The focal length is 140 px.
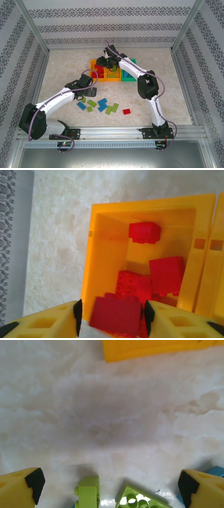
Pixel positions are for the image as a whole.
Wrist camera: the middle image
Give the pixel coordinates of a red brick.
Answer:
(119, 309)

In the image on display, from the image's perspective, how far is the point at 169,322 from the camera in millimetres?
63

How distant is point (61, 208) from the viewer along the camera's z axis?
348 mm

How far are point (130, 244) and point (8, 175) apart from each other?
51.1cm

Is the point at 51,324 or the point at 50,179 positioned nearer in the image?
the point at 51,324

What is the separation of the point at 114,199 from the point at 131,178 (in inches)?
1.69

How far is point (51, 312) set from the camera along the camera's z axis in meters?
0.07

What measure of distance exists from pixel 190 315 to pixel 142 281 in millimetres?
101

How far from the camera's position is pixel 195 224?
9.7cm

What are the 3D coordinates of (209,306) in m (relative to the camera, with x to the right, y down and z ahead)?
(0.065, 0.034, 0.091)

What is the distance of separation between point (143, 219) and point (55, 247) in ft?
0.91

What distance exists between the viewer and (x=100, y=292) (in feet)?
0.62

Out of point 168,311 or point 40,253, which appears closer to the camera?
point 168,311

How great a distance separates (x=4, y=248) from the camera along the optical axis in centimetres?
47.5

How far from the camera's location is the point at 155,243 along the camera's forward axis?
0.19 m

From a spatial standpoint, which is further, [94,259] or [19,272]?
[19,272]

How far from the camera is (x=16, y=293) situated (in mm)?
524

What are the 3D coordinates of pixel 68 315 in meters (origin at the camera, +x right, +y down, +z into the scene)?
(-0.022, 0.030, 0.069)
